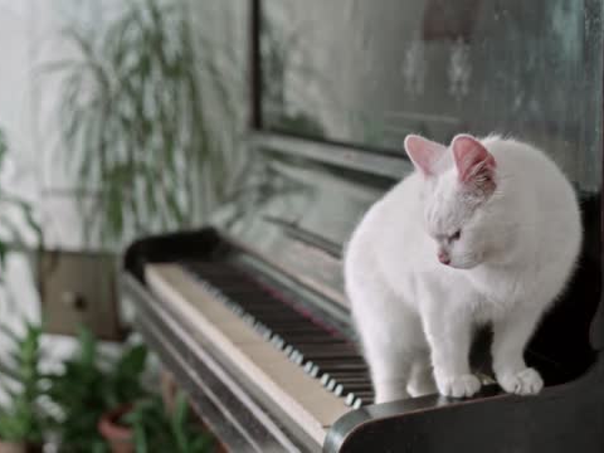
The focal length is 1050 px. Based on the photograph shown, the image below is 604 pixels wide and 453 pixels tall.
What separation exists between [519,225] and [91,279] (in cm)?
224

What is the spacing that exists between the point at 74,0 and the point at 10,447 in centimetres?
135

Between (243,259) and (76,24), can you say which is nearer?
(243,259)

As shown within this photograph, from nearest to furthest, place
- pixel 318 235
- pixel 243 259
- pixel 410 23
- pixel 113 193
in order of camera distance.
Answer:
pixel 410 23
pixel 318 235
pixel 243 259
pixel 113 193

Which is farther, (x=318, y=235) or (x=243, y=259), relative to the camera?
(x=243, y=259)

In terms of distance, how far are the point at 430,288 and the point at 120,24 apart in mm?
1964

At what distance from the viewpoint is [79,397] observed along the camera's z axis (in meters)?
2.94

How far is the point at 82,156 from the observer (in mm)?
3011

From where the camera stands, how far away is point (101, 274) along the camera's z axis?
3137mm

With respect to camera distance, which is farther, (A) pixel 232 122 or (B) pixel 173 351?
(A) pixel 232 122

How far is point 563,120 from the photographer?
123 cm

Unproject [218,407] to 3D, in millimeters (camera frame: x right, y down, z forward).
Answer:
(-137, 295, 1719)

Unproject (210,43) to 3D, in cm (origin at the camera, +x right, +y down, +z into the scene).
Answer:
(-27, -54, 309)

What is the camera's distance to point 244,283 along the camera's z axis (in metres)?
2.10

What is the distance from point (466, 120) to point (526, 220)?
0.37 meters

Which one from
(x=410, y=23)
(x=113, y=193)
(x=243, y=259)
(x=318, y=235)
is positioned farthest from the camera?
(x=113, y=193)

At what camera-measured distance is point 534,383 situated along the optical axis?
1164mm

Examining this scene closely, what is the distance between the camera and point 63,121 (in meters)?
3.02

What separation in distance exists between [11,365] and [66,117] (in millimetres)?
951

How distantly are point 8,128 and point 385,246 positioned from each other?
2.45 metres

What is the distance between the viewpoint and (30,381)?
300 centimetres

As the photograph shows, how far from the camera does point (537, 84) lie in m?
1.27

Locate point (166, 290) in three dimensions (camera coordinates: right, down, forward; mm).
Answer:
(-277, 130, 2155)
